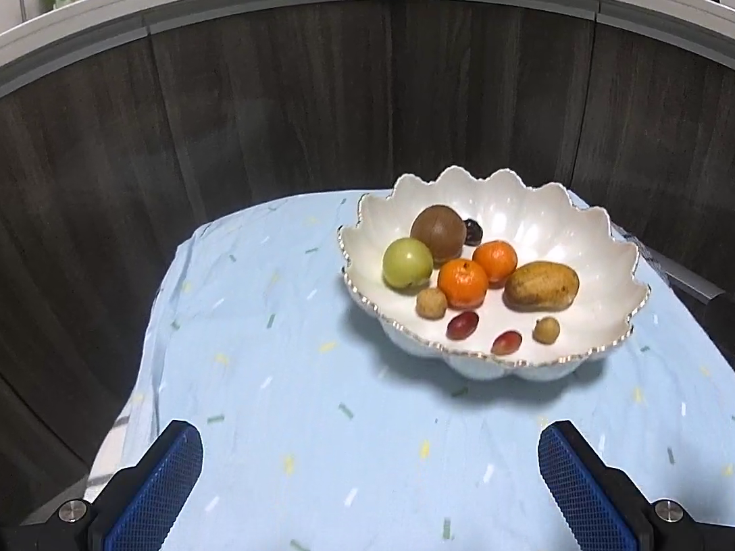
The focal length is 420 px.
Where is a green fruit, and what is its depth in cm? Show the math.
Location: (407, 260)
Opposite edges: (382, 263), (433, 263)
Apparent span = 433 − 382 = 51 px
Actual span ≈ 4.6 cm
Depth = focal length × actual span / apparent span = 420 × 4.6 / 51 = 37.9 cm
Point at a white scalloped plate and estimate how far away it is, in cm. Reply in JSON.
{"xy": [542, 223], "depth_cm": 42.8}
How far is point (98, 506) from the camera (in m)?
0.066
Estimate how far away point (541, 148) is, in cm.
57.9
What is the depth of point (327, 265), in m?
0.436
